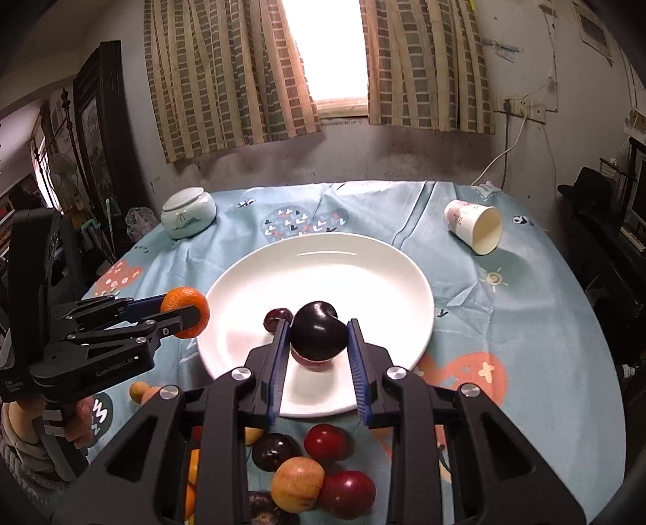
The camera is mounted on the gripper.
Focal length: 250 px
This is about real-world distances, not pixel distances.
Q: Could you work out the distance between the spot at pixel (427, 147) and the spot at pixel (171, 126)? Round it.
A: 125 cm
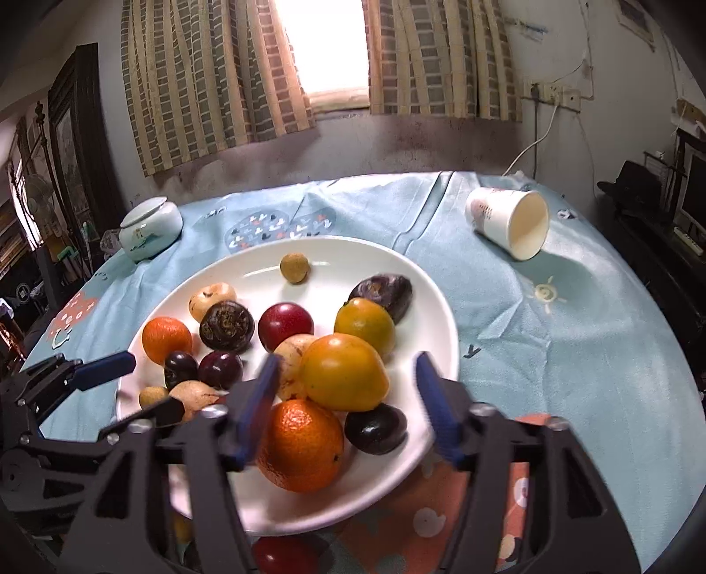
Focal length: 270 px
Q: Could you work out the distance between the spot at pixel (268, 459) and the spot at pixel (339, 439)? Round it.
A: 3 cm
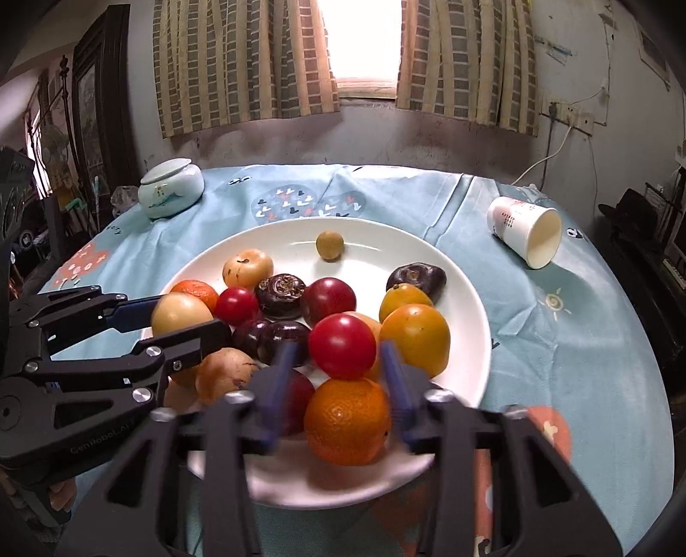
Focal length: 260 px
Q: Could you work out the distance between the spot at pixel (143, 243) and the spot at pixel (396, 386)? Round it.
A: 41 cm
